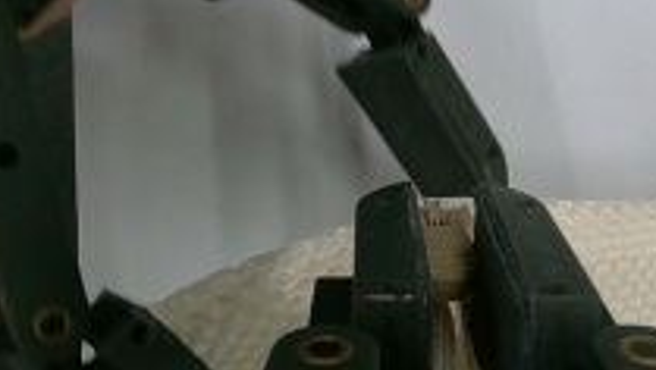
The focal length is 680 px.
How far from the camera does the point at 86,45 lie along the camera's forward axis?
0.200 metres

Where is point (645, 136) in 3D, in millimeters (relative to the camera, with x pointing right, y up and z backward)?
(85, 13, -177)

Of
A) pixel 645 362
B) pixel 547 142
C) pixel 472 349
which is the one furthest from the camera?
pixel 547 142

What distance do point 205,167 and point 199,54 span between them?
0.108 feet

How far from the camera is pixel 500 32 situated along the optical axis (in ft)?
0.616

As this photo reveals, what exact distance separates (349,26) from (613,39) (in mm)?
90

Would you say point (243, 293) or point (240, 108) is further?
point (240, 108)

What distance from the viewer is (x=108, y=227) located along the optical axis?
188 millimetres

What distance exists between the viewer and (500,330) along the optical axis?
0.254ft

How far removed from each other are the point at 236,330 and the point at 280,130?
3.11 inches

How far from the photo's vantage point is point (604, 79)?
0.596 feet

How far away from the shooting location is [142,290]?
183 mm

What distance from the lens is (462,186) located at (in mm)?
143

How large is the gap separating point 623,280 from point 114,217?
0.132 m

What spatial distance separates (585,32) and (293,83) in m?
0.082

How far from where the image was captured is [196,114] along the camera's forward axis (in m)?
0.191

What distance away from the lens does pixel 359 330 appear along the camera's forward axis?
2.74 inches

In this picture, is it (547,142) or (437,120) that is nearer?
(437,120)

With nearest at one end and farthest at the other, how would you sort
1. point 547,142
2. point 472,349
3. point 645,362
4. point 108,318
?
point 645,362 → point 472,349 → point 108,318 → point 547,142

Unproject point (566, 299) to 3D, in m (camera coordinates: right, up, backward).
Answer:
(0.025, -0.012, -0.069)

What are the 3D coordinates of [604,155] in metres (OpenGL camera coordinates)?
(0.074, 0.008, -0.177)

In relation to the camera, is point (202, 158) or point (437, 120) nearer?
point (437, 120)
